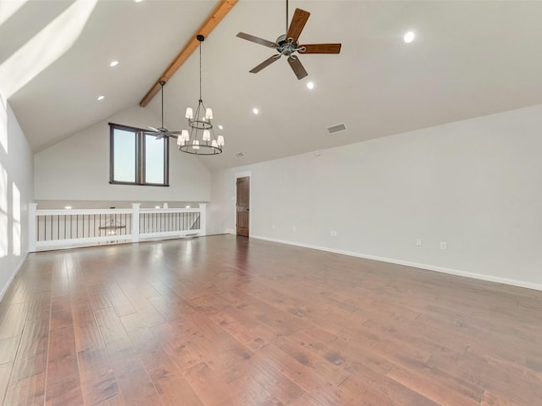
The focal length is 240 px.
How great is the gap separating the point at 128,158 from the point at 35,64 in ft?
18.8

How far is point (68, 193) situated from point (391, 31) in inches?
335

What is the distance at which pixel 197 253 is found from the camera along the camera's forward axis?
5.59 meters

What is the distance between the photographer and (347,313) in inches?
106

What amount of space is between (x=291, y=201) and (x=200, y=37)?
14.2 feet

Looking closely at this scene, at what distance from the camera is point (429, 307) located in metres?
2.89

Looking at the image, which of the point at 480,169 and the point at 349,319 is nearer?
the point at 349,319

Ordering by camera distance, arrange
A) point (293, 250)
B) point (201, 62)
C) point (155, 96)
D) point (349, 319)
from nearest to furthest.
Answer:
point (349, 319)
point (201, 62)
point (293, 250)
point (155, 96)

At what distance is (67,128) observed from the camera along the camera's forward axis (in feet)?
19.0

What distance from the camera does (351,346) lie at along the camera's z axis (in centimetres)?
207

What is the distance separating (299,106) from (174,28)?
2.57 meters

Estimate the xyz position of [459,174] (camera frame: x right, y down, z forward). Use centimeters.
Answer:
(319, -48, 416)

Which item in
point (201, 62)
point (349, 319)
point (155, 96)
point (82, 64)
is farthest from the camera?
point (155, 96)

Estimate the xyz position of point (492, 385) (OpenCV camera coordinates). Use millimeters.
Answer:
(1505, 1242, 1670)

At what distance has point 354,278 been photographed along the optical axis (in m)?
3.94

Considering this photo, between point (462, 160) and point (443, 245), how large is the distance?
1.50 metres

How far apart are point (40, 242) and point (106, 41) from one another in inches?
195

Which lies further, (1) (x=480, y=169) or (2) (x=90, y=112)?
(2) (x=90, y=112)

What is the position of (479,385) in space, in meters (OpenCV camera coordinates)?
(1.41, 1.24, 1.67)

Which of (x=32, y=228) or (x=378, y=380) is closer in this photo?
(x=378, y=380)

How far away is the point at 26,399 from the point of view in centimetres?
144

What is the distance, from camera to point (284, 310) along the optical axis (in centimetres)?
273

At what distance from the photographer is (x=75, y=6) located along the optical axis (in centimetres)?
223
